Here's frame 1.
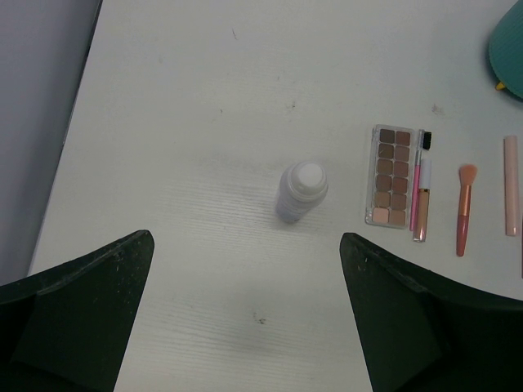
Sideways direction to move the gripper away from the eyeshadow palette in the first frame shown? Left
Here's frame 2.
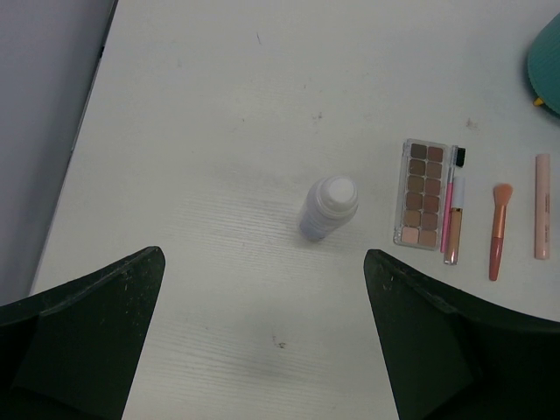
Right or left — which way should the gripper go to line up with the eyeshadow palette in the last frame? Right
